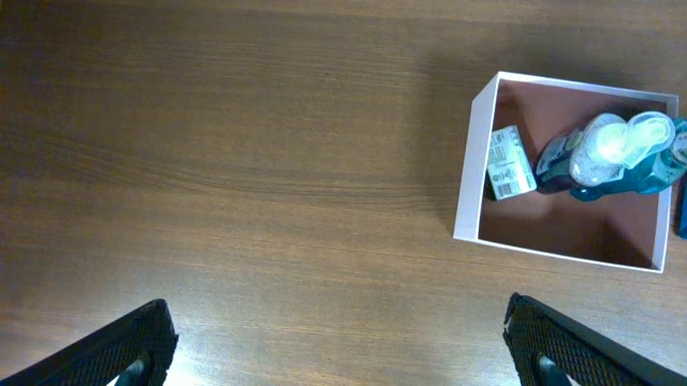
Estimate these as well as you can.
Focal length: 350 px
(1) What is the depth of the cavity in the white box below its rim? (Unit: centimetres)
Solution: 9.3
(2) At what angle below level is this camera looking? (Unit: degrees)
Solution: 83
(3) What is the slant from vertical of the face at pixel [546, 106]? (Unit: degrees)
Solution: 2
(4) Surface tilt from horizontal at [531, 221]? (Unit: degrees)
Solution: 1
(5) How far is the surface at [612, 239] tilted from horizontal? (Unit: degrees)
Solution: 89
